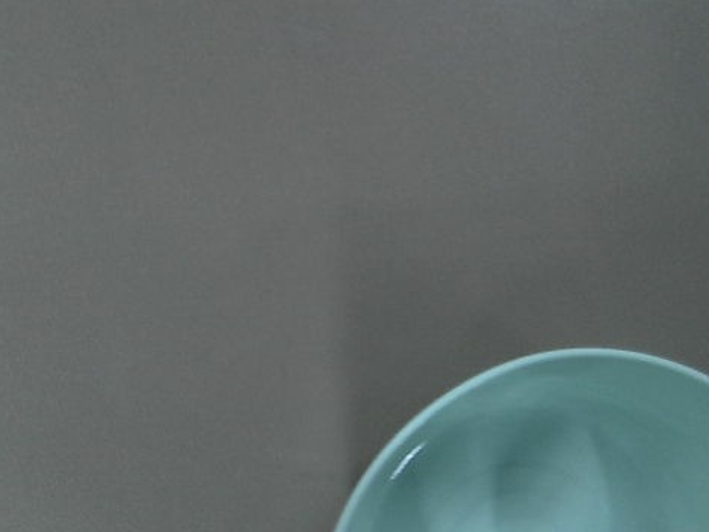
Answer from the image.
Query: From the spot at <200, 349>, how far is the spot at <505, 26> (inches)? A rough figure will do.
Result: 5 inches.
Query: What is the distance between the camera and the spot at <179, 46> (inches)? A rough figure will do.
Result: 8 inches.
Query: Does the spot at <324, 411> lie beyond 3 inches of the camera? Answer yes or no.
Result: Yes.
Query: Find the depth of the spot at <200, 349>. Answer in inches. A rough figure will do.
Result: 7 inches.
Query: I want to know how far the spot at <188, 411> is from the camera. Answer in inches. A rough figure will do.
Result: 7 inches.
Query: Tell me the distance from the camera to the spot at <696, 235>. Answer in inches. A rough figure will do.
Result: 8 inches.
